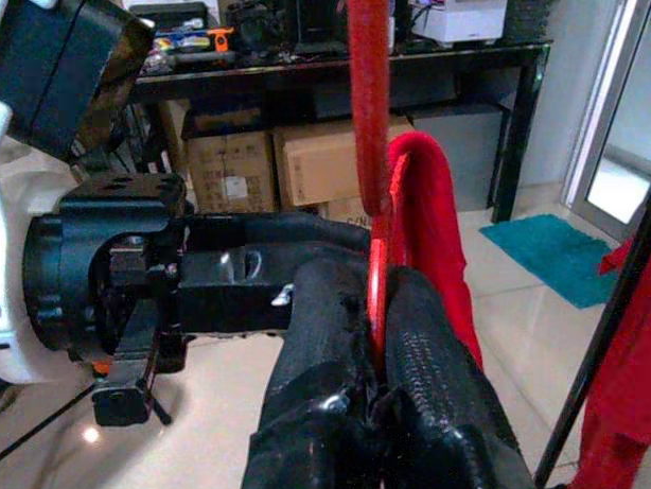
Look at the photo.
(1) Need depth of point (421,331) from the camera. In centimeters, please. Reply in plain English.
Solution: The camera is separated from point (421,331) by 6.9 cm.
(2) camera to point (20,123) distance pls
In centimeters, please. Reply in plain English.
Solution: The estimated depth of point (20,123) from the camera is 12.1 cm.
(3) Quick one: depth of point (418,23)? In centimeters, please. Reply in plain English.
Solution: Point (418,23) appears at a camera distance of 117.6 cm.
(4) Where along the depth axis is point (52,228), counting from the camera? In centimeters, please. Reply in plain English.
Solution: From where the picture was taken, point (52,228) is about 12.9 cm away.
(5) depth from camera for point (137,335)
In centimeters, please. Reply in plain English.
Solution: Point (137,335) has a depth from the camera of 13.2 cm.
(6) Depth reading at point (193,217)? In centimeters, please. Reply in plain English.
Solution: The camera sees point (193,217) at a depth of 15.1 cm.
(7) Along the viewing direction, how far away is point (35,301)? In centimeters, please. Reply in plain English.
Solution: Seen from the camera, point (35,301) lies at a depth of 12.8 cm.
